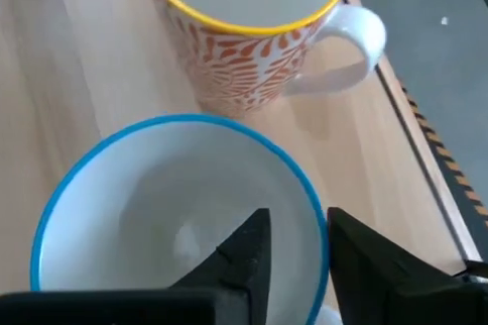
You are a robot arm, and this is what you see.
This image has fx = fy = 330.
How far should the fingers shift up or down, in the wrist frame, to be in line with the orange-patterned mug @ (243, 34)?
Up 0.059 m.
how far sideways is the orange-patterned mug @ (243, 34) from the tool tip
Left 0.020 m.
